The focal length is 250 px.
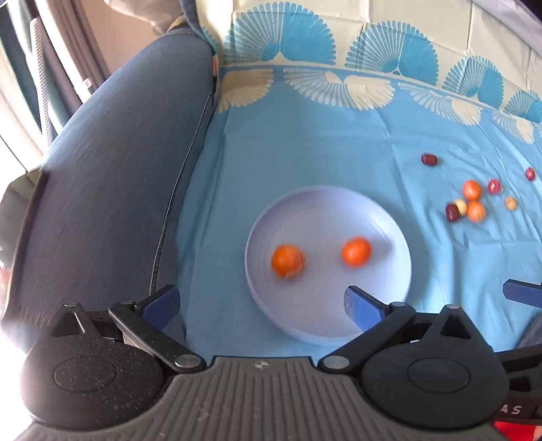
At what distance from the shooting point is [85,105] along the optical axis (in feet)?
0.882

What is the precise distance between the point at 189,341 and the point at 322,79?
0.580 m

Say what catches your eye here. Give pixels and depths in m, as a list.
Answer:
- blue-grey sofa armrest [112,169]: 0.222 m
- pale lilac plate [325,217]: 0.319 m

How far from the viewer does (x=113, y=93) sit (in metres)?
0.275

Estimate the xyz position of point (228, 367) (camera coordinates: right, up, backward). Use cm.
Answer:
(-0.9, -3.6, -5.8)

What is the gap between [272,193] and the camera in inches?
13.84

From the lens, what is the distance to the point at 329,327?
247 millimetres

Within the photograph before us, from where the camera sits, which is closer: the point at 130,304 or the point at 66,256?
the point at 130,304

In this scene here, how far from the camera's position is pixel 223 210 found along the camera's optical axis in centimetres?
33.4

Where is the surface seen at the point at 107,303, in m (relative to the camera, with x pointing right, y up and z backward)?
(-0.134, -0.065, -0.178)

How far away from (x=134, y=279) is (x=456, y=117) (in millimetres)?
714

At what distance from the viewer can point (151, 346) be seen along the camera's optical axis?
65 millimetres

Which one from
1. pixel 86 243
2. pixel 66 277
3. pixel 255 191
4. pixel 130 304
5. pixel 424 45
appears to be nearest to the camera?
pixel 130 304

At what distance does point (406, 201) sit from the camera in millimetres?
336

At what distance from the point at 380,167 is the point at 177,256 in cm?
33.5

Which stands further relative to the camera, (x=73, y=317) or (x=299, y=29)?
(x=299, y=29)

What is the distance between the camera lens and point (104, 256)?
19.0cm

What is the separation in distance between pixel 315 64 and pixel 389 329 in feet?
1.979
